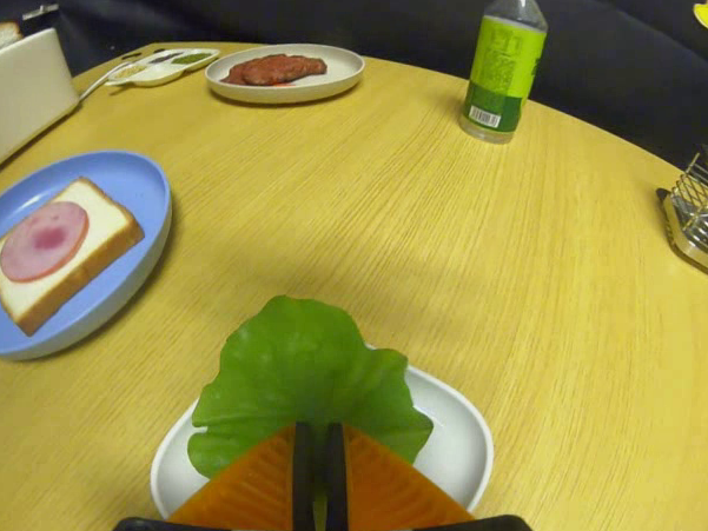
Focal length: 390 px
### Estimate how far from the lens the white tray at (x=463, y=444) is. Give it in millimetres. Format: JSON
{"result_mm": 162}

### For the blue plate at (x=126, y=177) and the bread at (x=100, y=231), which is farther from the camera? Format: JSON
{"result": "blue plate"}

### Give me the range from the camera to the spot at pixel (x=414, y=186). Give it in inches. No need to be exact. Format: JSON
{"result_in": 13}

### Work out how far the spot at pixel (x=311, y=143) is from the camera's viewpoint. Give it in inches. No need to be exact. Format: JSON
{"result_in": 14}

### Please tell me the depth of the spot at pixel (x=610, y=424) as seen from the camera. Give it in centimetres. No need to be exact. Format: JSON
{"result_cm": 18}

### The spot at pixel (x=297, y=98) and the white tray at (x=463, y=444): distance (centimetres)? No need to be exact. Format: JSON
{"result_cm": 40}

